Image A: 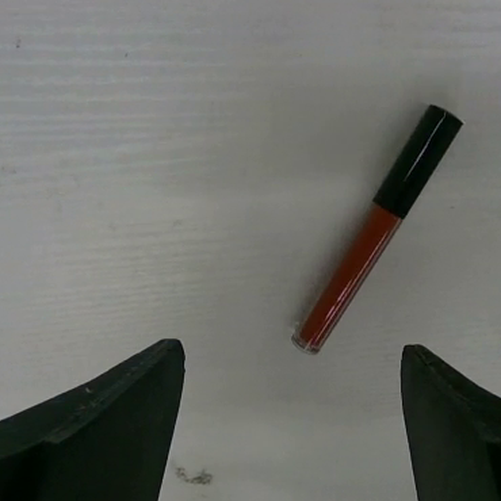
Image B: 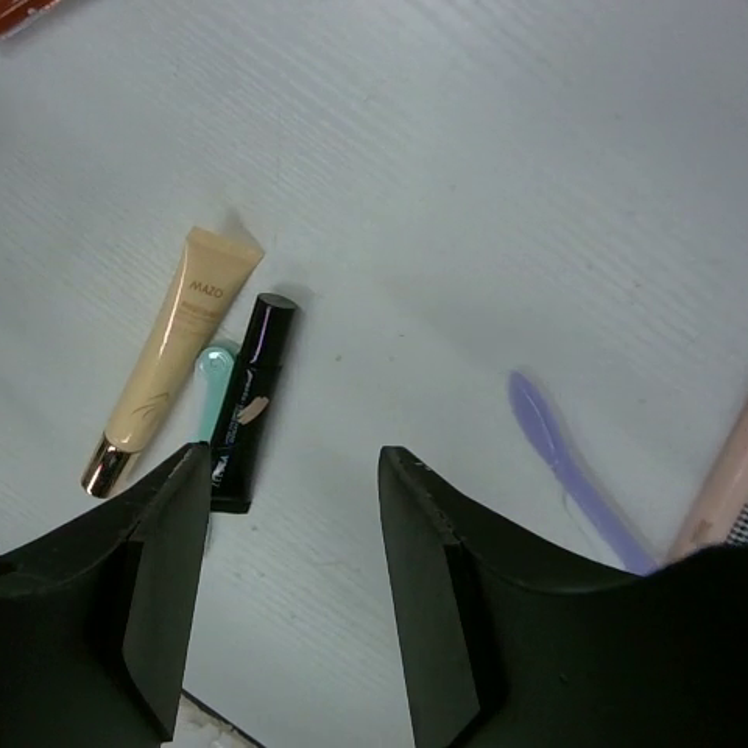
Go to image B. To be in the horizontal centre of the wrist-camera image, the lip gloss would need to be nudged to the right.
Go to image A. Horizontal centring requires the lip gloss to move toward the left.
